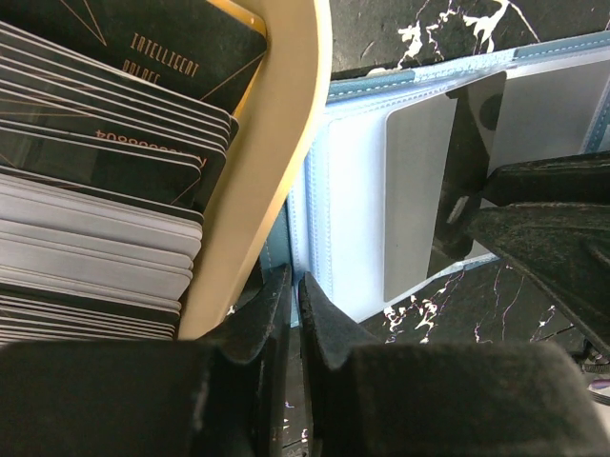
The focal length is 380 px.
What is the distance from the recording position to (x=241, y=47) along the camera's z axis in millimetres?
86

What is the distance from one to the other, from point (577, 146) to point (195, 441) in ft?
0.617

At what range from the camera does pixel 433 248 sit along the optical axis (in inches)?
6.48

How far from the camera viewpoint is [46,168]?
0.083 metres

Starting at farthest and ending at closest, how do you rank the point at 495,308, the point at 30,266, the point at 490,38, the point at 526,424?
the point at 495,308 → the point at 490,38 → the point at 30,266 → the point at 526,424

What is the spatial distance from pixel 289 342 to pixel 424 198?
9.1cm

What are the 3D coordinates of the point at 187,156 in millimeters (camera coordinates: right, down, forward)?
(-27, -18, 91)

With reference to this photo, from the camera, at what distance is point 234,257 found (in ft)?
0.296

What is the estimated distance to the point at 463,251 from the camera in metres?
0.175

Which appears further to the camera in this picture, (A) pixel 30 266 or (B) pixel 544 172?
(B) pixel 544 172

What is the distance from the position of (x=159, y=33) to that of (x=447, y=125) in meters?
0.097

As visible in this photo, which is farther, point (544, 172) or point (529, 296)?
point (529, 296)

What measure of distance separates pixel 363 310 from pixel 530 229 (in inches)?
3.00

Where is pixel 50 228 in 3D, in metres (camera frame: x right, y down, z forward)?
(-0.060, -0.001, 0.090)

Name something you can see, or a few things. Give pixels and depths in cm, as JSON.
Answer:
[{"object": "tan oblong wooden tray", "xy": [286, 124], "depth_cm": 7.7}, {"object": "grey-white card", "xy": [417, 190], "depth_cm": 14.2}]

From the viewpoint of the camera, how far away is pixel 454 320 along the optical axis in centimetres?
21.8

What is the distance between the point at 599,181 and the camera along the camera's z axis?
126mm

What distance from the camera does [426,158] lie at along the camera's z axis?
0.135 metres
